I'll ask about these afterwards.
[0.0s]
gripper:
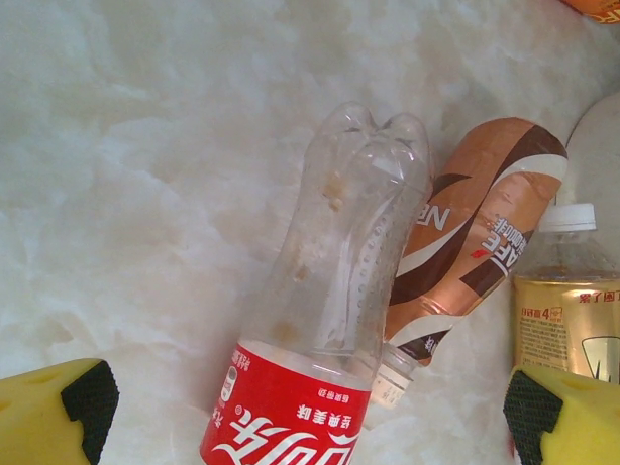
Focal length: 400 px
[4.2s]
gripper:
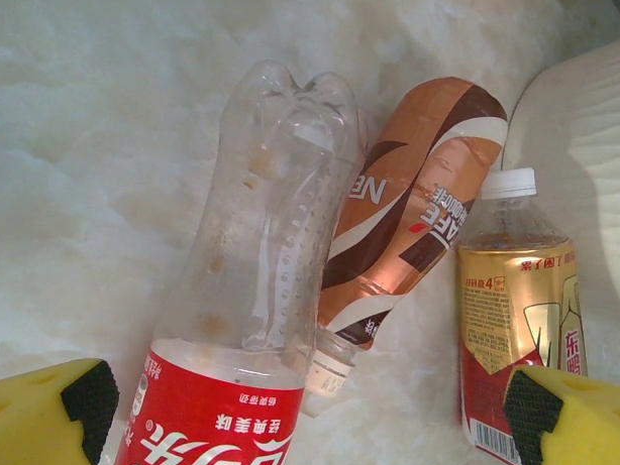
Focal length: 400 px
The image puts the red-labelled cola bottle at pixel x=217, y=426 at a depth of 12.5 cm.
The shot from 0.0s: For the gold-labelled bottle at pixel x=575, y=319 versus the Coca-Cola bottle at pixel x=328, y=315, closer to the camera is the Coca-Cola bottle.
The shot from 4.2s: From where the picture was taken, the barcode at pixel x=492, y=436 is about 24.2 cm away.
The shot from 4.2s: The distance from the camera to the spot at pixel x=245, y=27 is 19.1 cm.
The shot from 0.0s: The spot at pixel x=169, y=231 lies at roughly 18.1 cm from the camera.
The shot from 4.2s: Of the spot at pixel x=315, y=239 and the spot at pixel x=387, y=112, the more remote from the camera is the spot at pixel x=387, y=112.
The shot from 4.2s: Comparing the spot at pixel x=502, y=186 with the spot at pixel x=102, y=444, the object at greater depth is the spot at pixel x=502, y=186.
